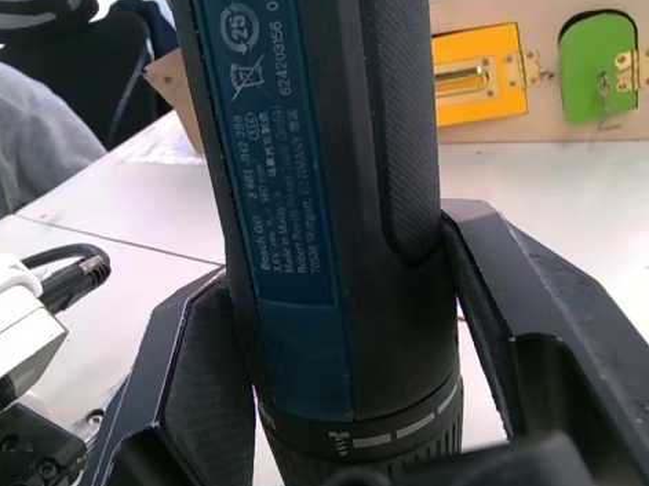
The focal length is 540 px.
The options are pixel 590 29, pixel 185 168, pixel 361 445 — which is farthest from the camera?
pixel 185 168

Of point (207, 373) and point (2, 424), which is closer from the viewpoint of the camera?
point (207, 373)

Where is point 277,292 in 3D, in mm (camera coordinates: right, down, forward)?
(-6, 7, 74)

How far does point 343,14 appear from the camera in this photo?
6.1 cm

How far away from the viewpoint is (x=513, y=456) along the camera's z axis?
0.046 metres

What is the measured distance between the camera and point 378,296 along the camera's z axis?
0.074 metres

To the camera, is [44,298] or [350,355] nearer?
[350,355]

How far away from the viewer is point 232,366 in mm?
84

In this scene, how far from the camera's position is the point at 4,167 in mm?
820

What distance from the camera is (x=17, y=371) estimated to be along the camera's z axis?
0.394ft

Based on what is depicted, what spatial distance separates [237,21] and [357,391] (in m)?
0.053

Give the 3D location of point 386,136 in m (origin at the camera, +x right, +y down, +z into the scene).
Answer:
(0.008, -0.013, 0.068)

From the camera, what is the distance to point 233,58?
0.207 ft

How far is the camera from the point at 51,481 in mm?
144

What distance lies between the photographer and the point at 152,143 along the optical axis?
0.613 m

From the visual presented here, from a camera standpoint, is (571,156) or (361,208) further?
(571,156)

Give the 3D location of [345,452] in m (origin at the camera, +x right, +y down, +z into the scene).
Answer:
(0.003, 0.032, 0.084)

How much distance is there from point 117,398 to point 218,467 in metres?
0.016

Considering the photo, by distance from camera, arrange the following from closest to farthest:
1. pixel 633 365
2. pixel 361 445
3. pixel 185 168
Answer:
pixel 633 365 → pixel 361 445 → pixel 185 168

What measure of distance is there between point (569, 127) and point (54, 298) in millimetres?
354

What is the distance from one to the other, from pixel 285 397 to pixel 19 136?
89.6 centimetres

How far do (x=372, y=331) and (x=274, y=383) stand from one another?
0.018 meters
